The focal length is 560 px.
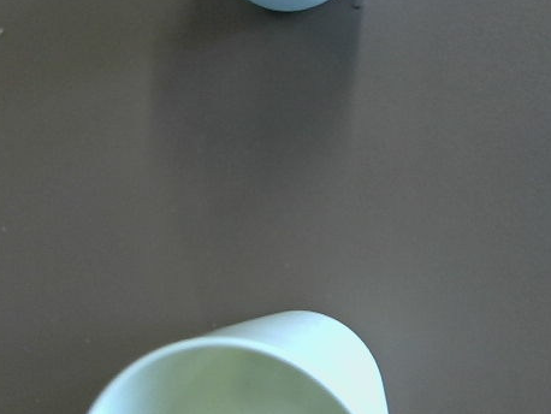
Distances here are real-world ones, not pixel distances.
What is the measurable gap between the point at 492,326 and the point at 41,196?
0.589 feet

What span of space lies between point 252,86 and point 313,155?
3.5 cm

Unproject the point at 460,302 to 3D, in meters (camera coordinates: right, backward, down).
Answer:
(0.064, -0.189, 0.033)

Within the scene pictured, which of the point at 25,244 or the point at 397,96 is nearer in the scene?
the point at 397,96

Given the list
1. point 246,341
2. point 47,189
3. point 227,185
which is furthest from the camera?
point 47,189

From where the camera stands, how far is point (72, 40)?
0.227 m

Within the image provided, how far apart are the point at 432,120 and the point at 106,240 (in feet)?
0.435

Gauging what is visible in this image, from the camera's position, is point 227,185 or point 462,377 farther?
point 227,185

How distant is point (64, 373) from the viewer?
23.0 cm

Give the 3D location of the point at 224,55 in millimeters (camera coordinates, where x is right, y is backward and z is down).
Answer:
(-19, -210, -57)

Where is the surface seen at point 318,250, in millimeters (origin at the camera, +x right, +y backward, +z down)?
(16, -202, 16)

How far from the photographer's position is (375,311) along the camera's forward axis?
19.7 cm

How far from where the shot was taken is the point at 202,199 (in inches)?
8.39

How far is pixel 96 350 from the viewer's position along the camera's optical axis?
0.226m

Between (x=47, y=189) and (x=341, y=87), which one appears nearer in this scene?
(x=341, y=87)

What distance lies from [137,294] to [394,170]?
0.109 m

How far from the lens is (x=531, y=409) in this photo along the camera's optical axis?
184mm

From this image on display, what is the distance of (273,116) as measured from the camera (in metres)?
0.205

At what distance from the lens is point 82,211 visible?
227mm

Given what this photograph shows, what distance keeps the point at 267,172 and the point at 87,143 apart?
0.075 metres

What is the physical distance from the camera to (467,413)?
189 millimetres

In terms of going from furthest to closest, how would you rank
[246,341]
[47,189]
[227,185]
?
[47,189] → [227,185] → [246,341]

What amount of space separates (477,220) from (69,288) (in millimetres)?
159
